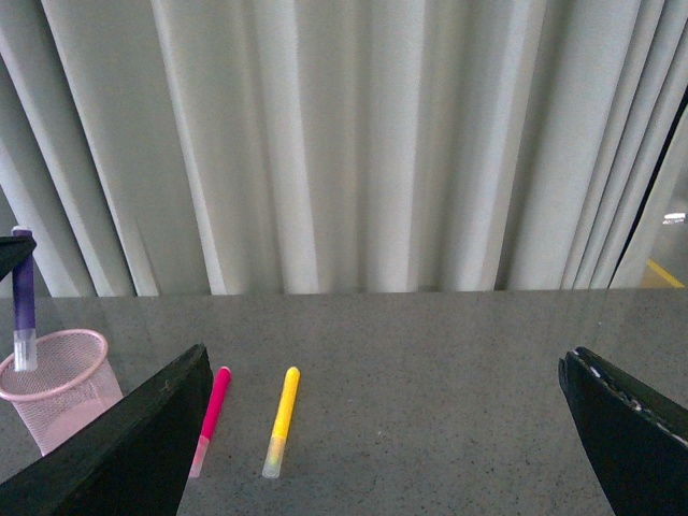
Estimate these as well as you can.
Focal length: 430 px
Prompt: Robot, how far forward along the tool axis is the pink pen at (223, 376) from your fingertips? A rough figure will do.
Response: Around 29 centimetres.

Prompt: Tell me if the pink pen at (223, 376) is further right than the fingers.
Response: No.

